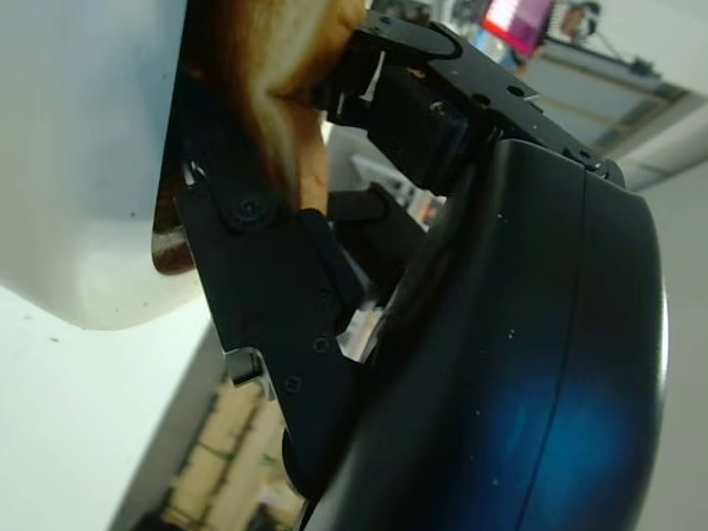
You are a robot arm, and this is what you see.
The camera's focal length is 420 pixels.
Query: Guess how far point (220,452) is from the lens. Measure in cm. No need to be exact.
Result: 273cm
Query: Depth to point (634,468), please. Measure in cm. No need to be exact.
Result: 5cm
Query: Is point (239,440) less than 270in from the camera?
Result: yes
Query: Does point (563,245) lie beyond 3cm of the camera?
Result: yes
